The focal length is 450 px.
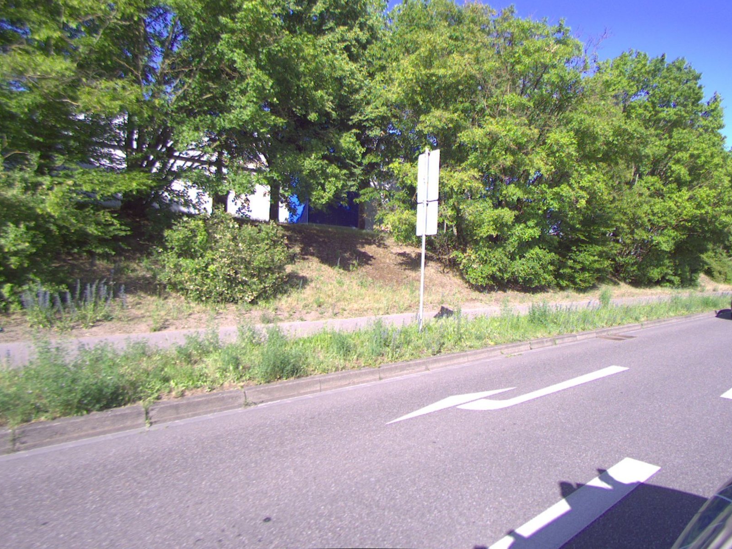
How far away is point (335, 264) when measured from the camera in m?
15.1

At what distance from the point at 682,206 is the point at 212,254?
80.3ft

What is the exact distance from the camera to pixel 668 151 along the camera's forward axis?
2680cm

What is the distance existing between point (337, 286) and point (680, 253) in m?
27.7

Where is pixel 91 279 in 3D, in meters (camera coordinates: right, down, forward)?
(-5.89, 0.10, 9.71)

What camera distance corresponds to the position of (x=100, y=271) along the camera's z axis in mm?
10091

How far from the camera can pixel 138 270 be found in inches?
417

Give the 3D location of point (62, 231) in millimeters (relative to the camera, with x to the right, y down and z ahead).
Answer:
(-5486, -743, 8182)

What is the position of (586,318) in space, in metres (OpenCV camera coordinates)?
(5.66, 1.08, 11.69)

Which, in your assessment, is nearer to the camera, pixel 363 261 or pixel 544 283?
pixel 363 261

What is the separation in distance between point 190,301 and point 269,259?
82.3 inches

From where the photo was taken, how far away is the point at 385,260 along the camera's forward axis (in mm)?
17053

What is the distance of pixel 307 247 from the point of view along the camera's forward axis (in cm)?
1566

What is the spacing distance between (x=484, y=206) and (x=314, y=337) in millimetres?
11732

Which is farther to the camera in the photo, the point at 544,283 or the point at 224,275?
the point at 544,283

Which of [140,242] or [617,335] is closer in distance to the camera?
[617,335]

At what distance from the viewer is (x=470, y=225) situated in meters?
16.9

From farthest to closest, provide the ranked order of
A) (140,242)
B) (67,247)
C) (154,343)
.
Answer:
(140,242) → (67,247) → (154,343)

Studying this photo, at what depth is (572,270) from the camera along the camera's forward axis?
21.9m

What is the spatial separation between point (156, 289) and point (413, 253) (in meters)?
11.2

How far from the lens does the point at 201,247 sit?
1032cm

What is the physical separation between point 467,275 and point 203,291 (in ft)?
32.5

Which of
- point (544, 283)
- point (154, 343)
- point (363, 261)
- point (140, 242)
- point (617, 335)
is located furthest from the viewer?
point (544, 283)
